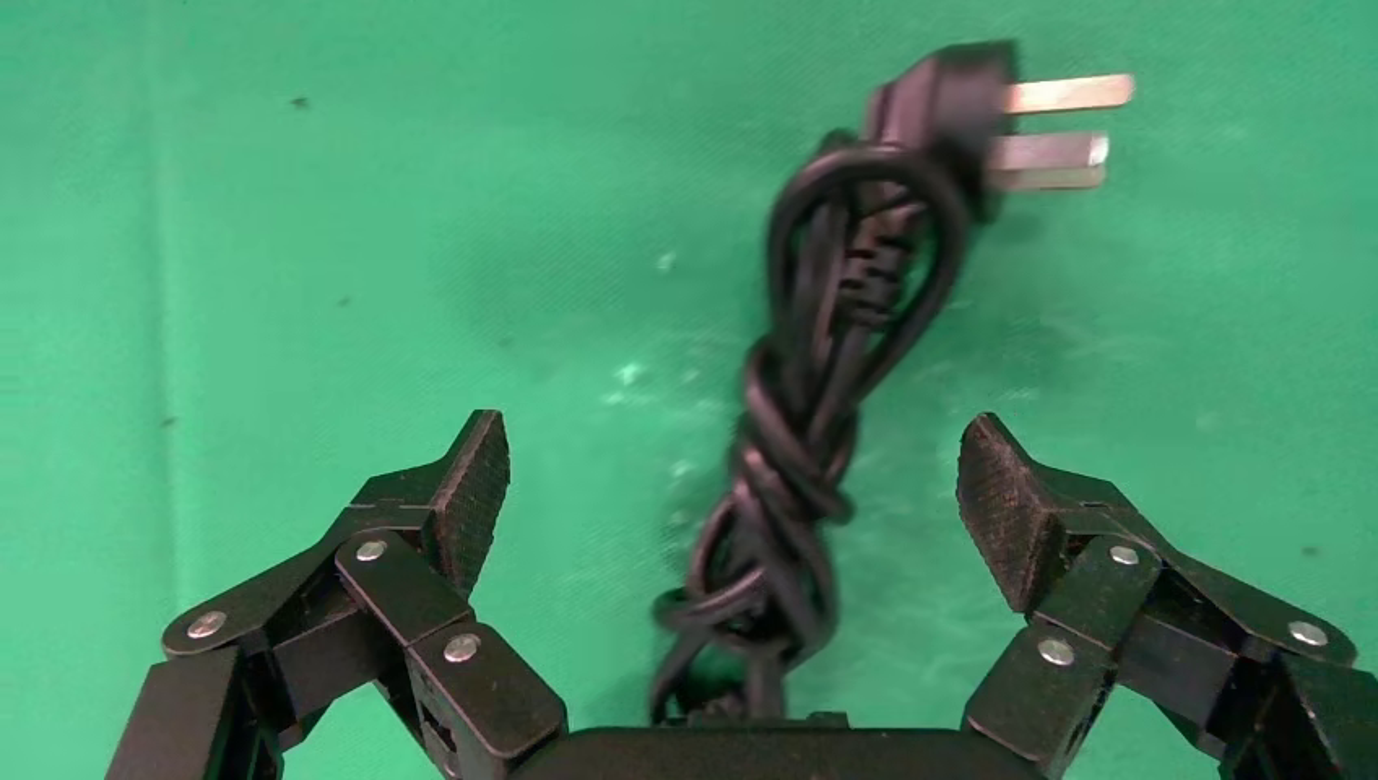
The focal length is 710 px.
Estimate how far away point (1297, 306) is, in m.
0.167
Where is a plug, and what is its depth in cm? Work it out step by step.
Location: (944, 112)
Edge pixels: (968, 207), (1015, 48)
Apparent size = sqrt((1015 - 968)**2 + (207 - 48)**2) = 166 px
Actual size ~ 3.1 cm
Depth = focal length * actual size / apparent size = 710 * 3.1 / 166 = 13.3 cm
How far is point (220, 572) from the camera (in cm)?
23.2
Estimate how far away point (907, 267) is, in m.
0.149
